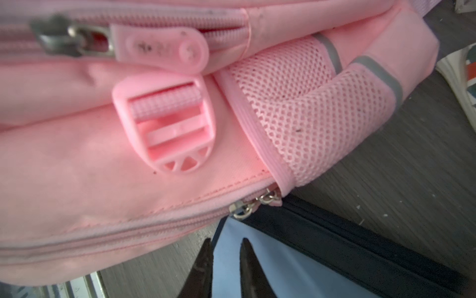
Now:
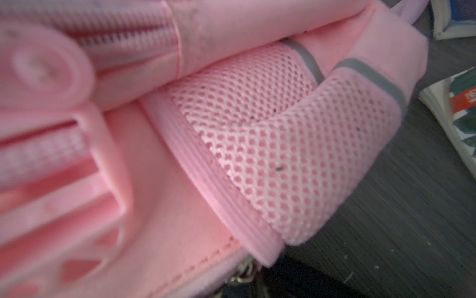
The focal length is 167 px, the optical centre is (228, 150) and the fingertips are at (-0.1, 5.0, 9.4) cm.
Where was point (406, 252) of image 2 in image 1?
[413, 203]
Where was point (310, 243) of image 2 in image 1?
[326, 195]
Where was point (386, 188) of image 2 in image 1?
[398, 149]
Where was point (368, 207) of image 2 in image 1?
[381, 166]
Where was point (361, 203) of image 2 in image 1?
[375, 162]
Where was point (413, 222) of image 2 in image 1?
[421, 177]
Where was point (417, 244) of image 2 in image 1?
[423, 196]
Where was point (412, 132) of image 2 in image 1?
[426, 100]
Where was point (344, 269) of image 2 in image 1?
[356, 217]
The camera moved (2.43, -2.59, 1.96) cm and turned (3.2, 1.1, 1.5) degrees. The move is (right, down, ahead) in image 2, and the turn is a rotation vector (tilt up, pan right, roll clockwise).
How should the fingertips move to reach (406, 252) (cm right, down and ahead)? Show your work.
Match in image 1: (413, 203)
Lens distortion: small
With the camera's turn undone = (413, 203) rotated by (-3.2, -1.1, -1.5) degrees = (411, 207)
Disparity in y = 207 - 252 = -45 px
Pixels from centre = 207 - 150 = 57 px
Depth = (focal length * move down - pixels from centre * move ahead) / disparity = (167 * (-2.59) - 57 * 1.96) / (-45) = (-432.53 - 111.72) / (-45) = -544.25 / (-45) = 12.1 cm
Right of the camera: about 13.0 cm
Down from the camera: about 6.9 cm
Offset = (right, down, depth) - fingertips = (13.0, 6.9, 12.1) - (-0.1, 5.0, 9.4) = (13.1, 1.9, 2.7) cm
Between the fingers? no
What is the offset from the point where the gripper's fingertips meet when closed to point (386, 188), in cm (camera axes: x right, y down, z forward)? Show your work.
Match in image 1: (398, 149)
Lens distortion: small
With the camera's turn undone = (398, 149) rotated by (-3.2, -1.1, -1.5) degrees = (392, 154)
Disparity in y = 154 - 188 = -34 px
Pixels from centre = 154 - 150 = 4 px
Depth = (focal length * move down - pixels from centre * move ahead) / disparity = (167 * (-2.59) - 4 * 1.96) / (-34) = (-432.53 - 7.84) / (-34) = -440.37 / (-34) = 13.0 cm
Right of the camera: about 12.4 cm
Down from the camera: about 2.8 cm
Offset = (right, down, depth) - fingertips = (12.4, 2.8, 13.0) - (-0.1, 5.0, 9.4) = (12.5, -2.2, 3.6) cm
Between the fingers? no
